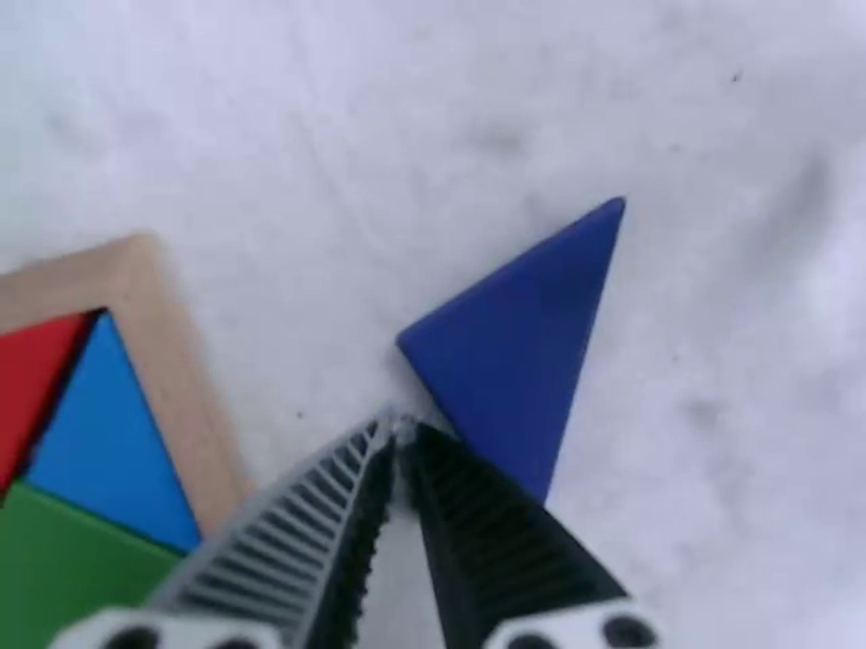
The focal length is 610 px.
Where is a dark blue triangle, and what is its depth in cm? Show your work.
Pixel: (521, 338)
Edges: (434, 310), (586, 351)
Span in the image = √((586 - 434)² + (351 - 310)²) = 157 px
Actual span ≈ 2.9 cm
Distance from the camera = focal length · actual span / span in the image = 610 · 2.9 / 157 = 11.3 cm
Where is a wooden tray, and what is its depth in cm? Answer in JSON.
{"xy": [163, 350], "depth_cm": 10.4}
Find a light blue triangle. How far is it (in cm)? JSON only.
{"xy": [102, 438], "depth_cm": 10.5}
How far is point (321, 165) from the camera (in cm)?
10.8
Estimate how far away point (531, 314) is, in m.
0.11
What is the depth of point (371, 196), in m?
0.11
